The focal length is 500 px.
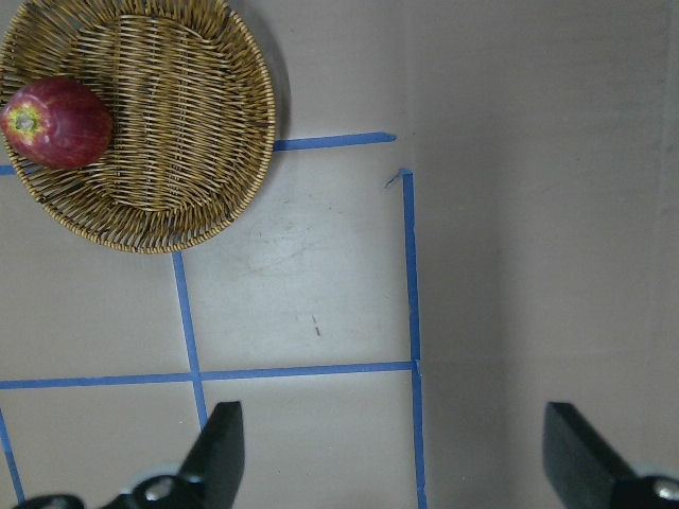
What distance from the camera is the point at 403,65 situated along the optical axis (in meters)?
0.45

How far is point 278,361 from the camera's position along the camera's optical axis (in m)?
0.53

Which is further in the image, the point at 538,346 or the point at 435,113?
the point at 538,346

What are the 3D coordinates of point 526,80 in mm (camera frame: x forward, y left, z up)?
(449, -161, 159)

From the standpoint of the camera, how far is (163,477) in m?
0.10

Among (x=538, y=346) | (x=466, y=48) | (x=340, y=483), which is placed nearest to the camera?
(x=466, y=48)

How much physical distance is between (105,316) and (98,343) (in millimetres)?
33

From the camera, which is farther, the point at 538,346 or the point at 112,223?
the point at 538,346

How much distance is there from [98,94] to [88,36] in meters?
0.05

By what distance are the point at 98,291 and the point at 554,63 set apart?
0.50m

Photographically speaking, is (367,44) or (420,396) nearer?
(367,44)

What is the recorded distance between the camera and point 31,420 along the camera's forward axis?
22.04 inches

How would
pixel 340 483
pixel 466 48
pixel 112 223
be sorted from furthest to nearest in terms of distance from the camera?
pixel 340 483 → pixel 112 223 → pixel 466 48

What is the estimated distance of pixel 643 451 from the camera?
542mm

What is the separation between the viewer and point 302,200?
0.49m

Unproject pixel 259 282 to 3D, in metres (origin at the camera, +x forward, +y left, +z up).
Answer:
(0.509, 0.092, -0.029)

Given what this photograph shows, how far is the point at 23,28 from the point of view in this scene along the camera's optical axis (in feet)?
1.40

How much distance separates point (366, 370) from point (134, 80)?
366mm

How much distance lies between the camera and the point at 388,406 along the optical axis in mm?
539

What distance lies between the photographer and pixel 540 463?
1.806 ft

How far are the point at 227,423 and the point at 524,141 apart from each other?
16.42 inches

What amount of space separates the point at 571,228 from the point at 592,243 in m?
0.03

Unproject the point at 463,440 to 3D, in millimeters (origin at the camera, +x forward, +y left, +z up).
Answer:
(546, -126, -206)
